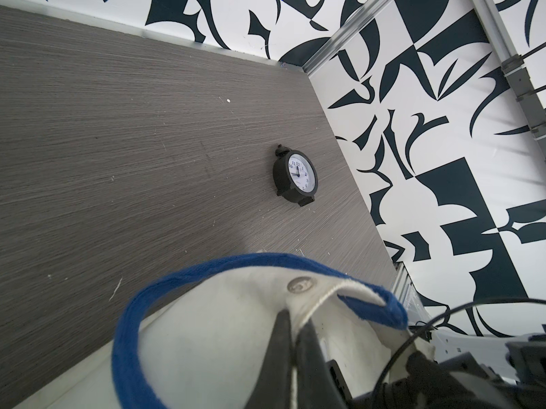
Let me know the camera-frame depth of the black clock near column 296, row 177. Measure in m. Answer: The black clock near column 296, row 177 sits about 0.473 m away.
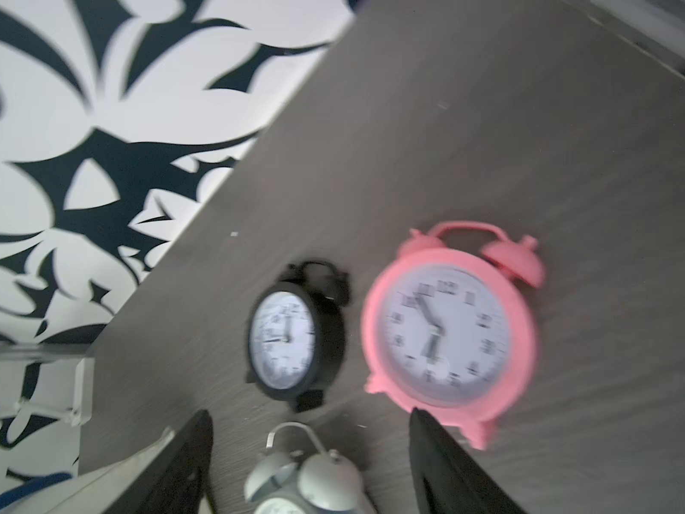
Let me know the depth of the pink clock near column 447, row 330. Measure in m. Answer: The pink clock near column 447, row 330 sits about 0.194 m away.
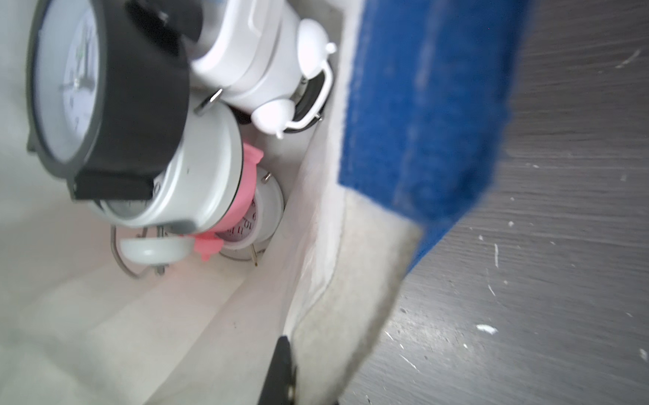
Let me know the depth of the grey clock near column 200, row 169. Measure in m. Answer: The grey clock near column 200, row 169 sits about 0.138 m away.
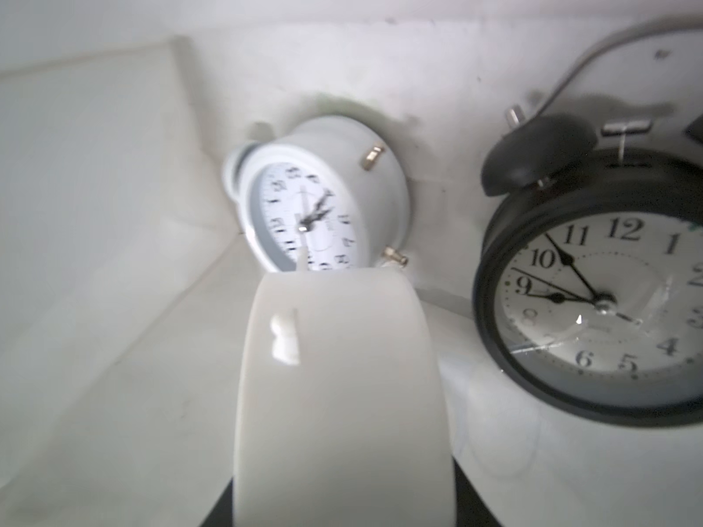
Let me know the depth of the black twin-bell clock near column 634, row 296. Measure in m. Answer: The black twin-bell clock near column 634, row 296 sits about 0.094 m away.
